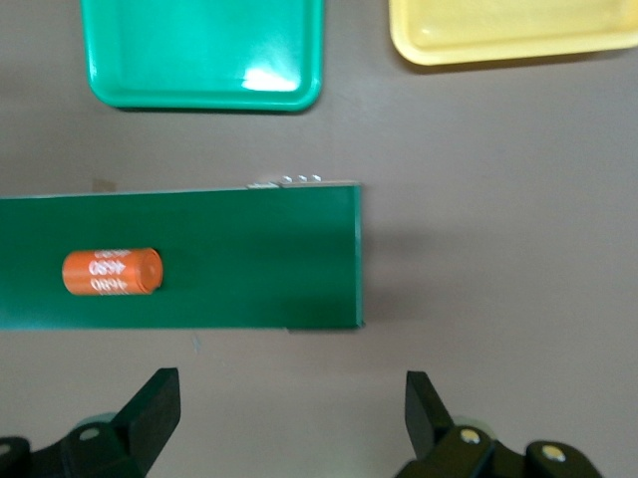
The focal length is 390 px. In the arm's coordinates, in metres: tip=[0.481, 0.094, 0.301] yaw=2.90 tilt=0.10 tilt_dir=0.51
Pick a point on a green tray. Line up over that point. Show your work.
Green tray: at (255, 258)
Going straight down, the gripper lands at: (324, 257)
Gap right in the image ≈ -0.071 m
Gap up in the image ≈ 0.000 m
Image right, in the arm's axes = (cos(yaw), sin(yaw)) = (cos(2.90), sin(2.90)) = (-0.971, 0.239)
Image up, in the arm's axes = (-sin(yaw), cos(yaw)) = (-0.239, -0.971)
Move = gap right · image right + gap up · image up = -0.071 · (-0.971, 0.239) + 0.000 · (-0.239, -0.971) = (0.069, -0.017) m
Goal = tip + move = (0.481, 0.094) + (0.069, -0.017) = (0.550, 0.077) m
Length of the move = √(0.069² + (-0.017)²) = 0.071 m
Already lined up (within 0.02 m)? 0.071 ≥ 0.02, so no
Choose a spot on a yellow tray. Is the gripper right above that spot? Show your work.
Yellow tray: at (435, 32)
Going straight down, the gripper lands at: (324, 257)
Gap right in the image ≈ 0.117 m
Gap up in the image ≈ 0.231 m
Image right, in the arm's axes = (cos(yaw), sin(yaw)) = (cos(2.90), sin(2.90)) = (-0.971, 0.239)
Image up, in the arm's axes = (-sin(yaw), cos(yaw)) = (-0.239, -0.971)
Move = gap right · image right + gap up · image up = 0.117 · (-0.971, 0.239) + 0.231 · (-0.239, -0.971) = (-0.169, -0.196) m
Goal = tip + move = (0.481, 0.094) + (-0.169, -0.196) = (0.312, -0.102) m
Length of the move = √((-0.169)² + (-0.196)²) = 0.259 m
Lined up (within 0.02 m)? 0.259 ≥ 0.02, so no
